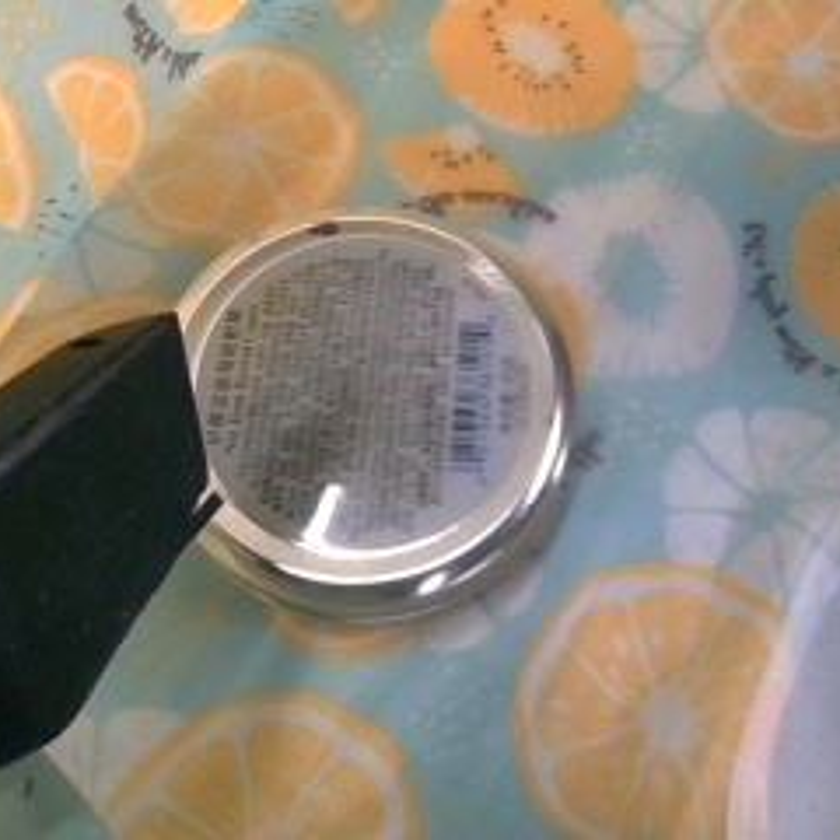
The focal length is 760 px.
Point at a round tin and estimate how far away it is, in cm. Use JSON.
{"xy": [379, 411], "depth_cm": 12.1}
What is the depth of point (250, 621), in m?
0.131
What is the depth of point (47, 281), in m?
0.147
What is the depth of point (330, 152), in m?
0.164
